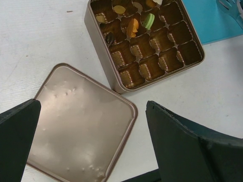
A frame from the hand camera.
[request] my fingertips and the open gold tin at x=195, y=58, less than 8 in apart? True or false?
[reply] False
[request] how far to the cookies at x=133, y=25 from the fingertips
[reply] Approx. 0.239 m
